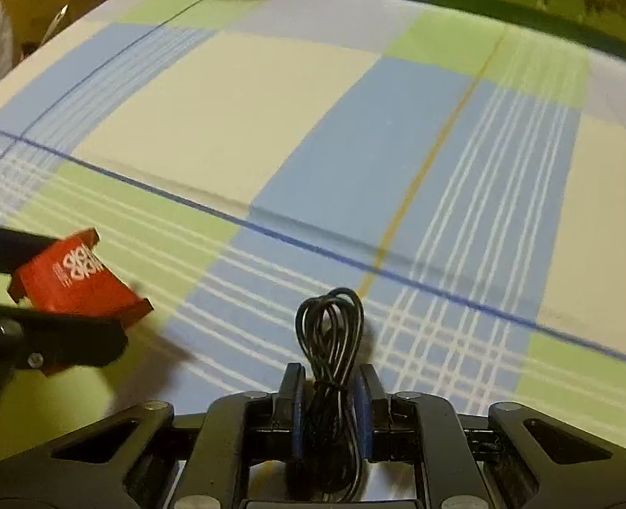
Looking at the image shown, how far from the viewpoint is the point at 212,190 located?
9.41 inches

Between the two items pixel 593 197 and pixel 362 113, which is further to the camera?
pixel 362 113

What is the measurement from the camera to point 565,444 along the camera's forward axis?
70 mm

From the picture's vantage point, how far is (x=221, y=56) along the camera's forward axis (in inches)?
12.90

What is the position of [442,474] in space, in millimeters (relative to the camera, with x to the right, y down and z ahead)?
(20, 35, 64)

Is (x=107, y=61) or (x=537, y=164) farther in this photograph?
(x=107, y=61)

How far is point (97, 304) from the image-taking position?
0.483 ft

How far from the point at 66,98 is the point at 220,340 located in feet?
0.88

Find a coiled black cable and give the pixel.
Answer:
(329, 333)

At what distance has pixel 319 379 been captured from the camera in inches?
5.62

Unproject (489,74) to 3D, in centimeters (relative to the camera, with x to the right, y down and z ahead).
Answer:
(12.4, -12.9, 29.0)

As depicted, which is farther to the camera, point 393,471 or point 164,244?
point 164,244

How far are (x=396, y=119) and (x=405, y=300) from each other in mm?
125

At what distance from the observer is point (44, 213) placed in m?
0.24

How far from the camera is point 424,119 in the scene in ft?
0.86

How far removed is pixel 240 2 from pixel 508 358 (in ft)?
1.29

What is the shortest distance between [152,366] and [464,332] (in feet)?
0.43

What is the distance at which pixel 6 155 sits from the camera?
28.6 cm
